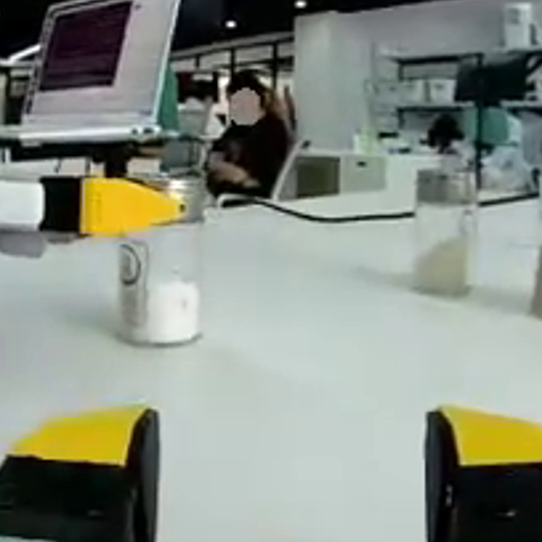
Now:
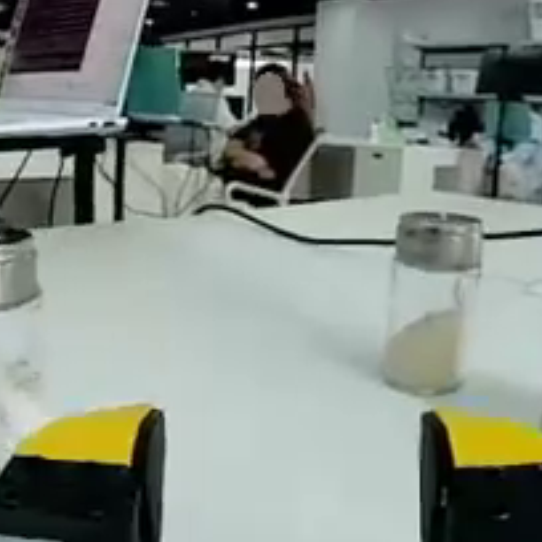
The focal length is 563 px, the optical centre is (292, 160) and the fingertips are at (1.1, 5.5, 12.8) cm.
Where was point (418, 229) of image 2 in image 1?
[431, 177]
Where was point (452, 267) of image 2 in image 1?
[459, 201]
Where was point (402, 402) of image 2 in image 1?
[422, 312]
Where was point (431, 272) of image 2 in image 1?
[443, 207]
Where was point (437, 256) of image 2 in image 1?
[446, 195]
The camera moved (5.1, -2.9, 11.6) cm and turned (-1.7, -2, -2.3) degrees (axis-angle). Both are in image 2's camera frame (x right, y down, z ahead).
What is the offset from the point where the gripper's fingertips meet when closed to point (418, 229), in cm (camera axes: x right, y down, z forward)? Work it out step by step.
Same point in image 1: (431, 177)
Lens distortion: small
Corrected for the turn = (431, 177) rotated by (1.7, 2, 2.3) degrees = (451, 166)
Disparity in y = 166 − 229 = -63 px
Pixels from centre = 166 − 160 = 6 px
Depth = (focal length × move down − pixels from centre × move ahead) ÷ disparity = (563 × (-2.9) − 6 × 11.6) ÷ (-63) = (-1632.7 − 69.6) ÷ (-63) = -1702.3 ÷ (-63) = 27.0 cm
Right of the camera ≈ 6.2 cm
Down from the camera ≈ 3.4 cm
Offset = (right, down, depth) − fingertips = (6.2, 3.4, 27.0) − (1.1, 5.5, 12.8) = (5.1, -2.1, 14.2) cm
Between the fingers? no
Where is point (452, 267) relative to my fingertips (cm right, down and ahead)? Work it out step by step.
Same point in image 1: (459, 201)
Lens distortion: small
Corrected for the turn = (459, 201) rotated by (1.7, 2, 2.3) degrees = (479, 192)
Disparity in y = 192 − 267 = -75 px
Pixels from centre = 192 − 160 = 32 px
Depth = (focal length × move down − pixels from centre × move ahead) ÷ disparity = (563 × (-2.9) − 32 × 11.6) ÷ (-75) = (-1632.7 − 371.2) ÷ (-75) = -2003.9 ÷ (-75) = 26.7 cm
Right of the camera ≈ 7.9 cm
Down from the camera ≈ 5.3 cm
Offset = (right, down, depth) − fingertips = (7.9, 5.3, 26.7) − (1.1, 5.5, 12.8) = (6.8, -0.2, 13.9) cm
Between the fingers? no
